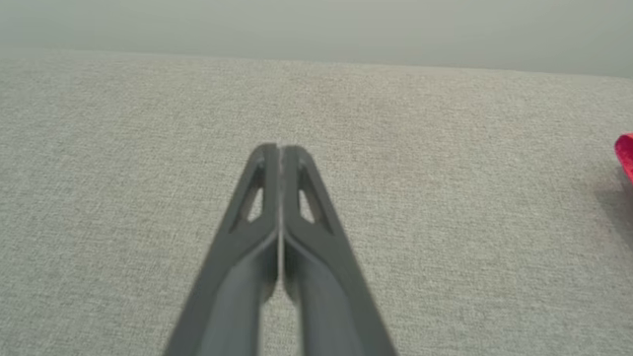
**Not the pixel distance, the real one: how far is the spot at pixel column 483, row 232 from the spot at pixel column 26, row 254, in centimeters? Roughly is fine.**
approx. 26 cm

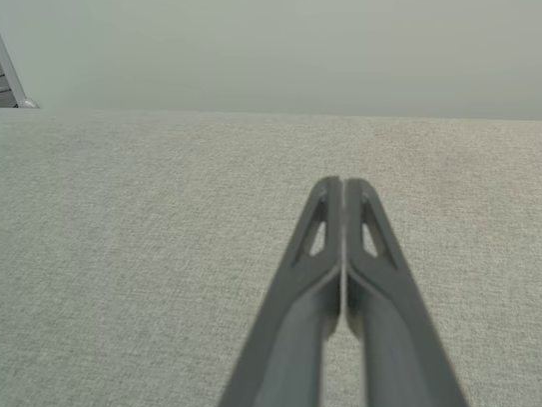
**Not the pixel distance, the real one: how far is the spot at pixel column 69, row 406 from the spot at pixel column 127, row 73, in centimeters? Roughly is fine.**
approx. 65 cm

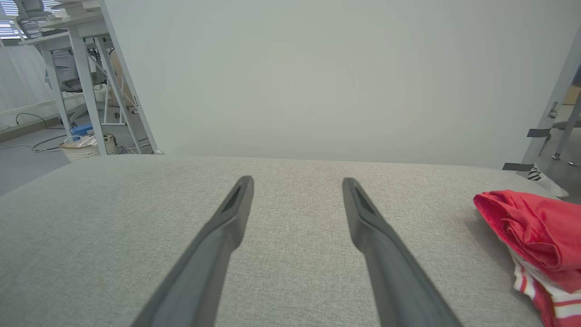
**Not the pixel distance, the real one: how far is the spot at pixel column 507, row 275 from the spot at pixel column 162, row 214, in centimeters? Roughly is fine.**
approx. 43 cm

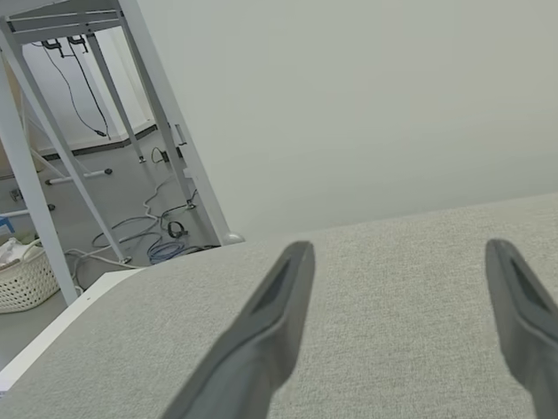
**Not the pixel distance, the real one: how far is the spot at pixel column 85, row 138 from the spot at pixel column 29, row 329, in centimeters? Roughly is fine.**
approx. 160 cm

